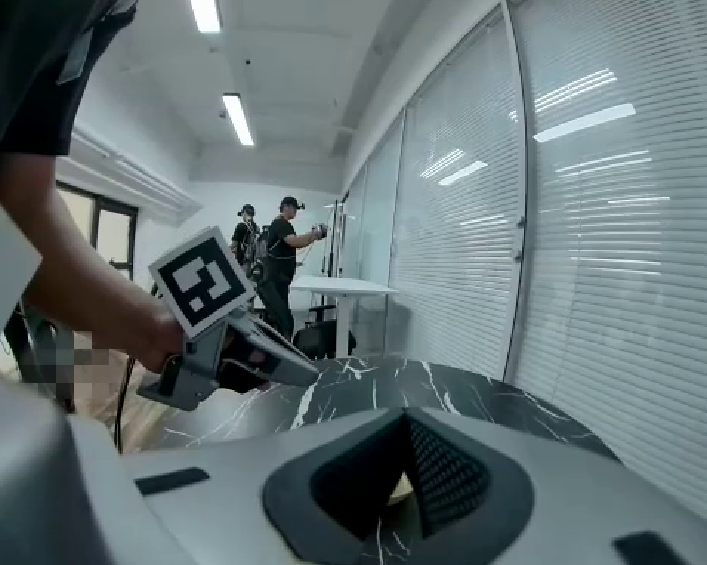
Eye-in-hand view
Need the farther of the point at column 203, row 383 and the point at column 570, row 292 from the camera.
The point at column 570, row 292

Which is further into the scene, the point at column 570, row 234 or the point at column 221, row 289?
The point at column 570, row 234

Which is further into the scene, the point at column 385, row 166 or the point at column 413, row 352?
The point at column 385, row 166

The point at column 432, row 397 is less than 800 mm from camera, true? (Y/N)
Y

